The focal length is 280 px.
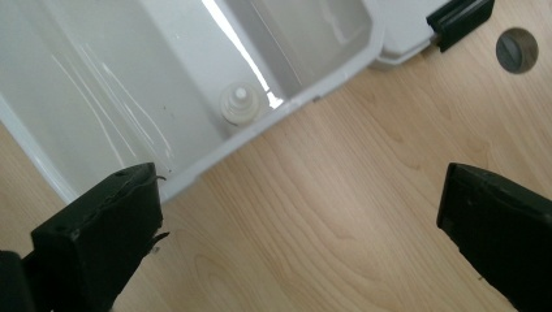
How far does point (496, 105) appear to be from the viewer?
0.29m

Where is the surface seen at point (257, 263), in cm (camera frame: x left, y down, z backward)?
(1.7, 10.0, -26.1)

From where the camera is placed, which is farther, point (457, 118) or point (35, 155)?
point (457, 118)

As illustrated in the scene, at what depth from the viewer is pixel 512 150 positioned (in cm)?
29.4

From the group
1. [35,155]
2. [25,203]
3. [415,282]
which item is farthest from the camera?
[415,282]

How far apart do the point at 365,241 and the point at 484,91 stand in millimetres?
198

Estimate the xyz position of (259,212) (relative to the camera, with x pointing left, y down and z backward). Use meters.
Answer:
(0.015, 0.053, -0.261)

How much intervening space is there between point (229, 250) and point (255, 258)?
0.03 meters

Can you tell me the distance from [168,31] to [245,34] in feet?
0.22

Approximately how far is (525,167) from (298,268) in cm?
26.1

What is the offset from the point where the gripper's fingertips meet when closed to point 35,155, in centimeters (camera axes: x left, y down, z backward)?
(11.2, -0.7, -0.9)

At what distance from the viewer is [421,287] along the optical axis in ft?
0.92

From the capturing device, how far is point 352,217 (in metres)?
0.27

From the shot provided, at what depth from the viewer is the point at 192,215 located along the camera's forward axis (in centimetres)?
25.4

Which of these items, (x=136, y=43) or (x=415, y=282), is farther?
(x=415, y=282)

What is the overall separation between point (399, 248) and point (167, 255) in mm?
220

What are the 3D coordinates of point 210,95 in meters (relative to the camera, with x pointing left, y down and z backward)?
(0.059, -0.054, -0.255)

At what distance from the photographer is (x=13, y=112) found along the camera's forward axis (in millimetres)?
124

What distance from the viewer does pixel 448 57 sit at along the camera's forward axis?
0.28 meters

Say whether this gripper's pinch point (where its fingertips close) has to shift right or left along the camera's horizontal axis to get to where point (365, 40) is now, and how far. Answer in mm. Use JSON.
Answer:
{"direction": "right", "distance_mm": 38}

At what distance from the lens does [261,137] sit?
0.857 feet

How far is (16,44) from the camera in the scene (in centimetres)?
23.3

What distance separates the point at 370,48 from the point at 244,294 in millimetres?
230

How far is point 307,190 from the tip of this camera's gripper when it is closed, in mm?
158

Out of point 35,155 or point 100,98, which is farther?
point 100,98

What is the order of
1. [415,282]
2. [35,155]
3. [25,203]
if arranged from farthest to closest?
[415,282] → [25,203] → [35,155]

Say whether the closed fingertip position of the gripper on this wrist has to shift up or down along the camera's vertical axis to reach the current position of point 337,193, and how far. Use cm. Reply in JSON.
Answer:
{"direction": "down", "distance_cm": 2.9}
